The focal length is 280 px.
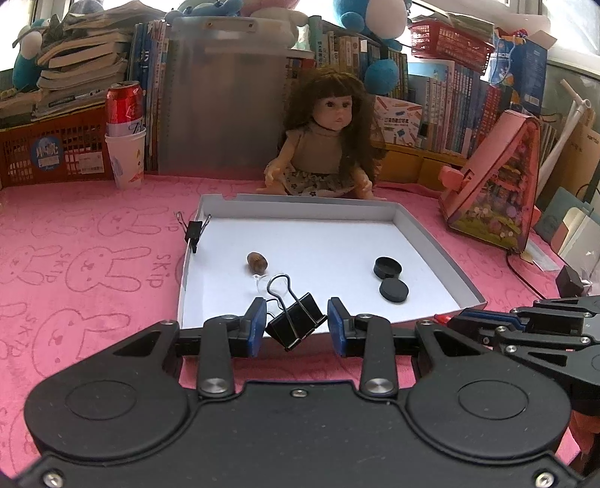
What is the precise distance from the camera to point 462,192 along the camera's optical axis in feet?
1.43

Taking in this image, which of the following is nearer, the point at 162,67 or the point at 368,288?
the point at 368,288

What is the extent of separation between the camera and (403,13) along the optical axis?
1.474ft

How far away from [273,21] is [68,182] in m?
0.51

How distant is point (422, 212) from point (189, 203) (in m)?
0.41

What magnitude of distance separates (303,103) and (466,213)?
33.3 centimetres

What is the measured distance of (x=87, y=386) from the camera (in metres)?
0.05

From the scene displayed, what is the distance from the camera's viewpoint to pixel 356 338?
0.326ft

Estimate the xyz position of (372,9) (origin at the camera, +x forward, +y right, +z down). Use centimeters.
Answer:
(41.7, 15.0, -46.5)

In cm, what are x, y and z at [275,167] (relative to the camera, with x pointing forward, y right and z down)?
(43.1, -3.8, -11.0)

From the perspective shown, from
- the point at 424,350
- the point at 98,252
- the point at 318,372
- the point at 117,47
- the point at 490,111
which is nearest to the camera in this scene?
the point at 424,350

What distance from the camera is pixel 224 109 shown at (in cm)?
45.6

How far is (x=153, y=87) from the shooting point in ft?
1.31

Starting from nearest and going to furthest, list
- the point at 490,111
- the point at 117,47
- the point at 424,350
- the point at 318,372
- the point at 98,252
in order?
the point at 424,350 < the point at 318,372 < the point at 98,252 < the point at 117,47 < the point at 490,111

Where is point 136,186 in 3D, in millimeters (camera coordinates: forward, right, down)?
(426, -285, -90)

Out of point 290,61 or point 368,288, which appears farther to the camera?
point 290,61

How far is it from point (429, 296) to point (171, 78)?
53.4 centimetres

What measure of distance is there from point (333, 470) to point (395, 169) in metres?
0.59

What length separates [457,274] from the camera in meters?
0.30

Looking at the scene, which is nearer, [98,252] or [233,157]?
[98,252]

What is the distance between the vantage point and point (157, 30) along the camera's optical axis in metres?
0.34

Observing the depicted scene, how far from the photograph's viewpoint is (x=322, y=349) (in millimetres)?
211

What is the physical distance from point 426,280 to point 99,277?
38.0cm
